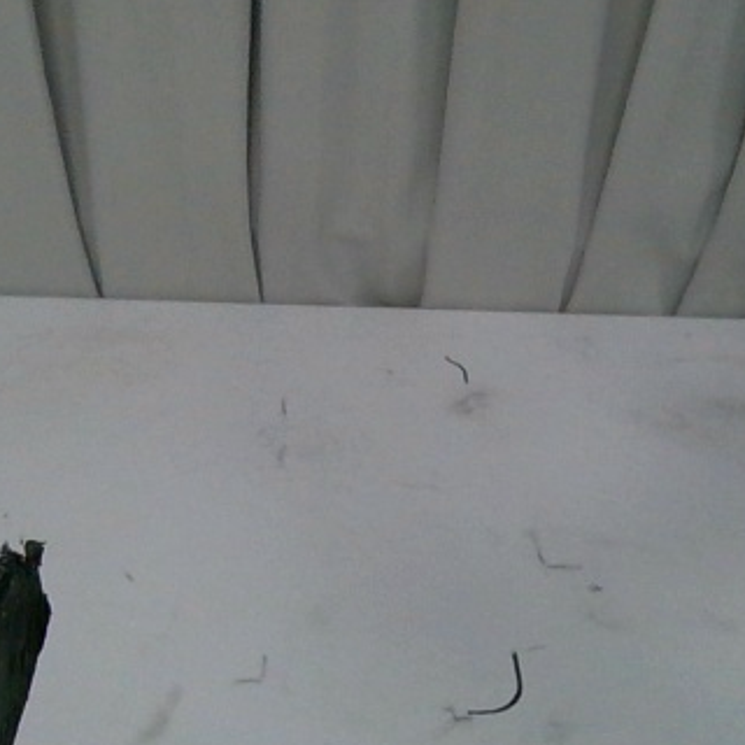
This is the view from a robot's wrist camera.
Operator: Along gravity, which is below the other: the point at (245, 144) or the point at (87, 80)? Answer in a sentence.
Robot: Of the point at (245, 144) and the point at (87, 80), the point at (245, 144) is lower.
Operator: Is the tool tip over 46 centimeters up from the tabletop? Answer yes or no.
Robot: no
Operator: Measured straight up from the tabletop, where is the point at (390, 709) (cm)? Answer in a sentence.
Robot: Measured up from the tabletop, the point at (390, 709) is at 0.0 centimeters.
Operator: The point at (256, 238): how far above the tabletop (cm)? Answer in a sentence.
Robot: Relative to the tabletop, the height of the point at (256, 238) is 6.1 centimeters.
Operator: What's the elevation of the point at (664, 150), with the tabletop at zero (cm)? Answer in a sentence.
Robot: The point at (664, 150) is 13.9 centimeters above the tabletop.
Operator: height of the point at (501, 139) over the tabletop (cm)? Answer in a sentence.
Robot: The point at (501, 139) is 14.5 centimeters above the tabletop.
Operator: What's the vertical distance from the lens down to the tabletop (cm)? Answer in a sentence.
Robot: The lens's height over the tabletop is 32.7 centimeters.
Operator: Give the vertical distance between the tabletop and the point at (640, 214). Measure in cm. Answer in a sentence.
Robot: The point at (640, 214) is 9.0 centimeters above the tabletop.
